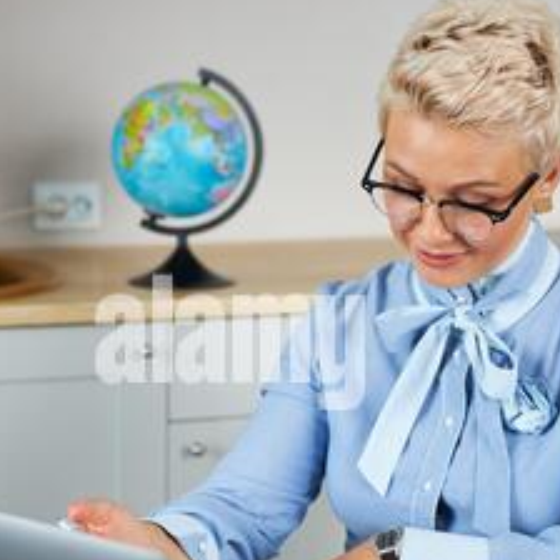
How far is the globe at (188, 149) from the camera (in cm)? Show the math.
Endpoints: (109, 149), (250, 149)
Actual span ≈ 21.9 cm
Span in the image = 250 - 109 = 141 px
Focal length ≈ 1670 px
Distance = focal length × actual span / span in the image = 1670 × 21.9 / 141 = 259.4 cm
